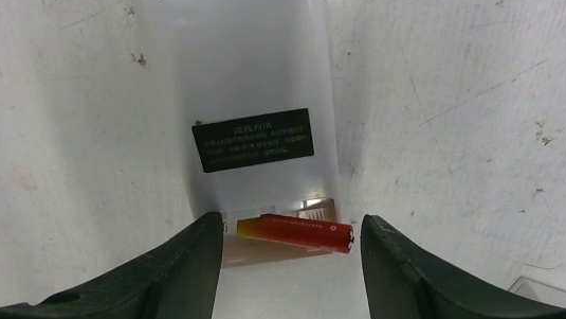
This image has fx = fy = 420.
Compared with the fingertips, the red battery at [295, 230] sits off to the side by 0.2 cm right.
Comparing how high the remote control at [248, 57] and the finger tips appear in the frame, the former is higher.
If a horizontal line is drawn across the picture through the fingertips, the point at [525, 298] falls below it.
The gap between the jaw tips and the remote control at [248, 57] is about 6.0 cm.
